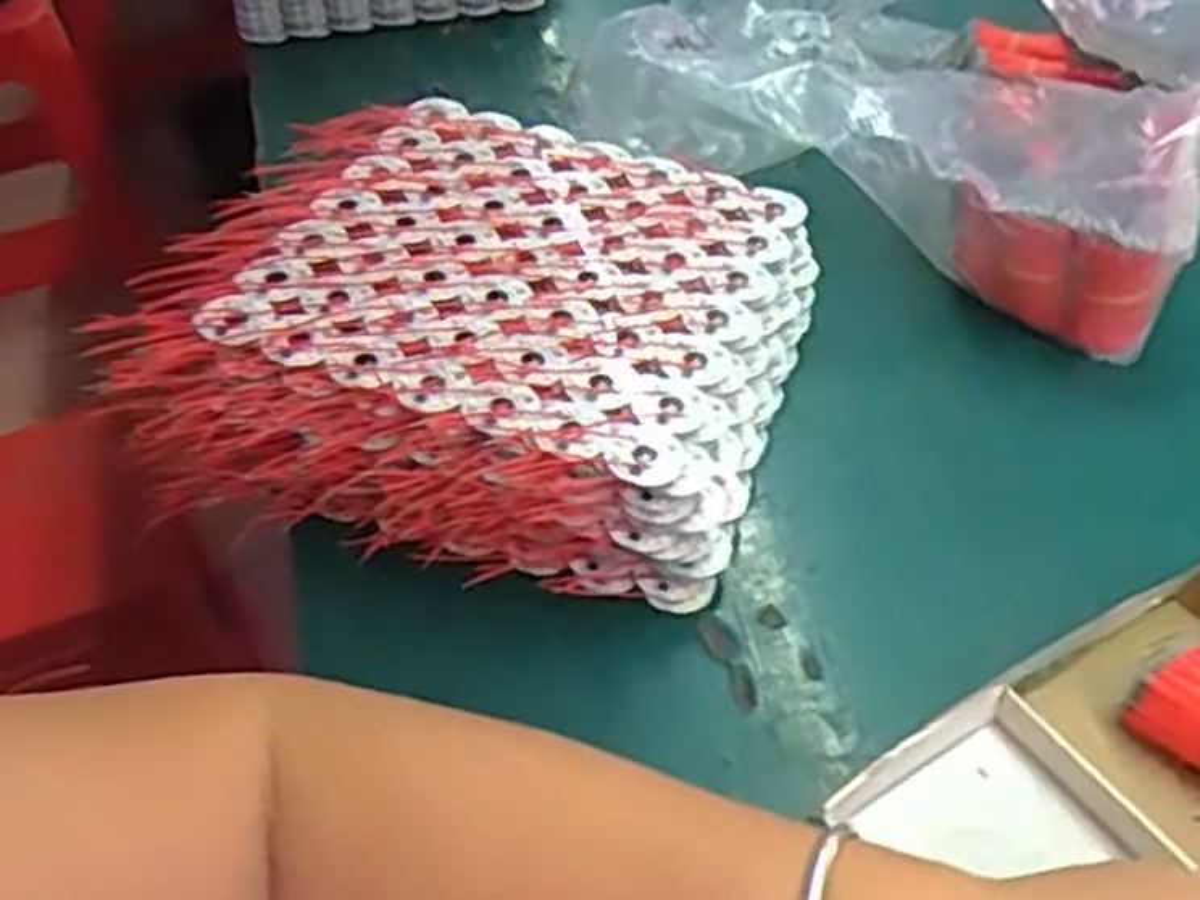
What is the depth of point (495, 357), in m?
0.507
